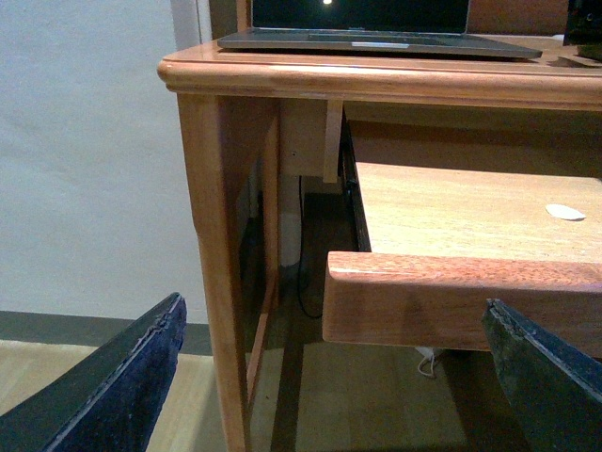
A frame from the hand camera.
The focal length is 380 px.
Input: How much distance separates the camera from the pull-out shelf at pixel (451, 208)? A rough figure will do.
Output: 27cm
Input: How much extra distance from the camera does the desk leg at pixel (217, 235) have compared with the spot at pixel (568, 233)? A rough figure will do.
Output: 15cm
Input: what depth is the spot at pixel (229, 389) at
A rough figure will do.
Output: 54cm
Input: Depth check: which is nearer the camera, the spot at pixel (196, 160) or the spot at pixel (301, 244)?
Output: the spot at pixel (196, 160)
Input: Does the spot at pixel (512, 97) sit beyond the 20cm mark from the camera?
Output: yes
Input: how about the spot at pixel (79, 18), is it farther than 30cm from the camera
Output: yes
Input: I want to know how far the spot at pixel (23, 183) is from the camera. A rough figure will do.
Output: 68cm
